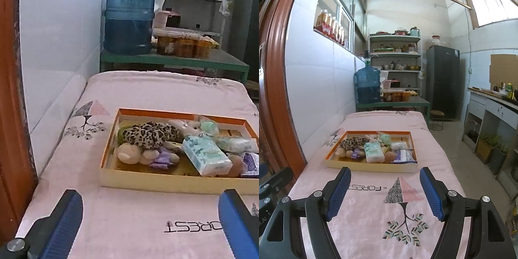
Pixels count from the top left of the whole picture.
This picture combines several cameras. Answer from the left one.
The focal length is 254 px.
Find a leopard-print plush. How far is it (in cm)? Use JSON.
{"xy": [150, 133], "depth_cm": 41.9}
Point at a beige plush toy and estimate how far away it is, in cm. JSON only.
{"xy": [132, 154], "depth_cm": 40.3}
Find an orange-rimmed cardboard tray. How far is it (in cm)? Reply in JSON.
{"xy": [187, 186], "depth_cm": 37.7}
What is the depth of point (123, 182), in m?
0.375
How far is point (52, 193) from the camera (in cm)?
35.4
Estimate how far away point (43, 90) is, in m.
0.424
